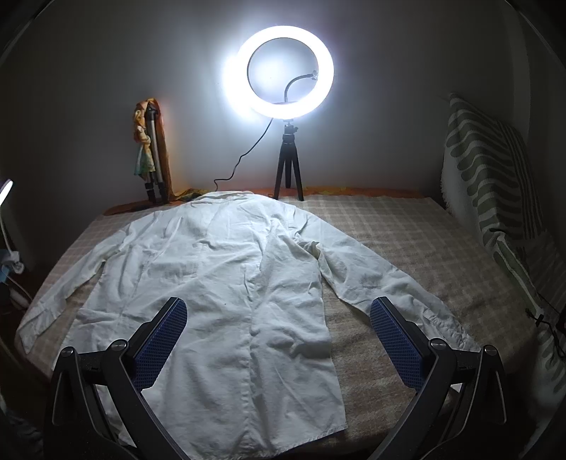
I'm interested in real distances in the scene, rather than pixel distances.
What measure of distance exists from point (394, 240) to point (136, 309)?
20.16 inches

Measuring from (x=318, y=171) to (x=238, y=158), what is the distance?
0.786 feet

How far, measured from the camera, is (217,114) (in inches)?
20.75

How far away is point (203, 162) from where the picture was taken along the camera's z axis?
60.5cm

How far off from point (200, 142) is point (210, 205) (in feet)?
0.655

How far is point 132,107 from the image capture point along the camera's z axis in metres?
0.478

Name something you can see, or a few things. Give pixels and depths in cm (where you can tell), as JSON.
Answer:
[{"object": "small black tripod", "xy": [288, 150], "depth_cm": 53.9}, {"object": "striped cushion", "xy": [495, 197]}, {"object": "white long-sleeved shirt", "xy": [219, 269], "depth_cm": 35.3}]

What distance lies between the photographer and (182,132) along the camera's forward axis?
1.793 ft

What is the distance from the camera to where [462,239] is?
0.419m

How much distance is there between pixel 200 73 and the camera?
45.3 centimetres

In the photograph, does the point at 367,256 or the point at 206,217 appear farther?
the point at 206,217

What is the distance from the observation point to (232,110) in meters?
0.524

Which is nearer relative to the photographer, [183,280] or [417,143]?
[183,280]

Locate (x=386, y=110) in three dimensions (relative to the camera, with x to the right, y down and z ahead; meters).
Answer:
(0.323, -0.371, 0.522)

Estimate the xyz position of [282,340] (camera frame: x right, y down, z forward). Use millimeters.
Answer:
(4, 128, 244)

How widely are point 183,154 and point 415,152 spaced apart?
743 millimetres

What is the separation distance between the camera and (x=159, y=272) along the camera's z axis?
35.2 cm

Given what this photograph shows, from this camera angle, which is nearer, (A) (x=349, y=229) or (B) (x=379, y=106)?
(A) (x=349, y=229)
